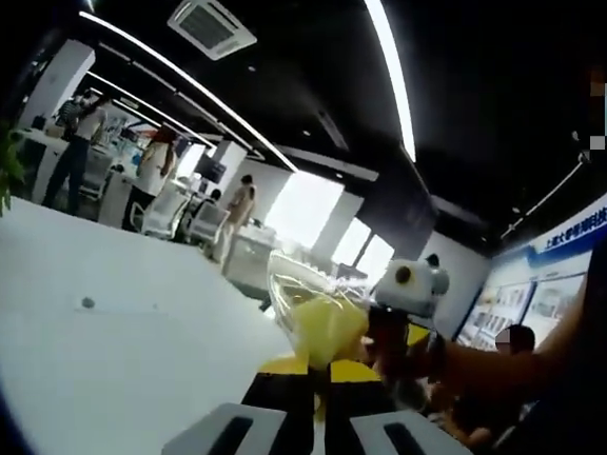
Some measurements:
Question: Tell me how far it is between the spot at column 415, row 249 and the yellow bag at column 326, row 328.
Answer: about 1.01 m

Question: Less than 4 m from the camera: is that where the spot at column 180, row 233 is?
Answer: yes

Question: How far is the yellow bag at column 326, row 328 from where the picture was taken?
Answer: about 0.10 m

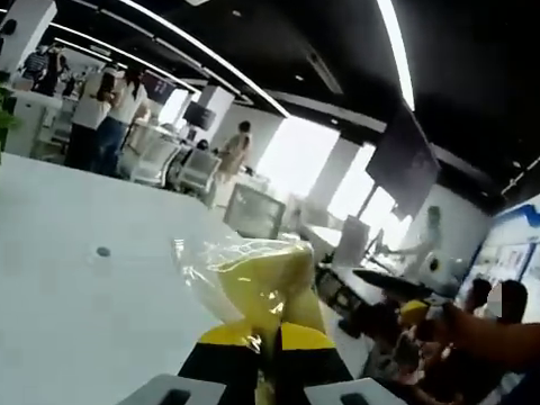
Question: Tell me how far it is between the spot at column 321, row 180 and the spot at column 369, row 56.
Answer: about 2.28 m

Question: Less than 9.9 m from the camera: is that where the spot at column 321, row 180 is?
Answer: yes

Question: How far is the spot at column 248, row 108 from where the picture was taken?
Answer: about 5.13 m

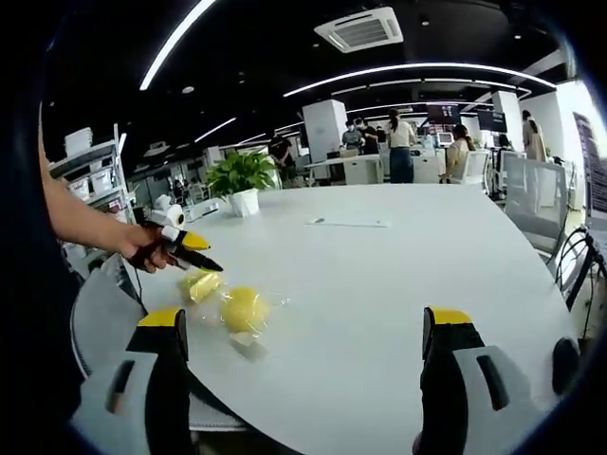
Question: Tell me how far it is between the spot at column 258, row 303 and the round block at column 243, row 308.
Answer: about 0.03 m

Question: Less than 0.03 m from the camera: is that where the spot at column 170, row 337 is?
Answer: no

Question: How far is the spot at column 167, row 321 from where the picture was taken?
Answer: about 0.08 m

